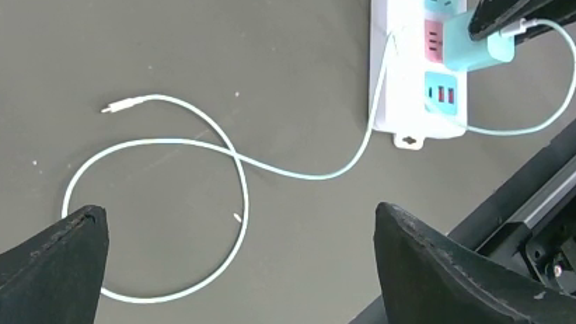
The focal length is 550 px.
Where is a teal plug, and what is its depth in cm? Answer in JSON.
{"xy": [467, 55], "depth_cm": 40.5}
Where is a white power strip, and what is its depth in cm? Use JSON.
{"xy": [414, 3], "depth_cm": 43.1}
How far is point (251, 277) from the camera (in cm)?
39.3
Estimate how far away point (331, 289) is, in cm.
41.6
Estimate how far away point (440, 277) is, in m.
0.10
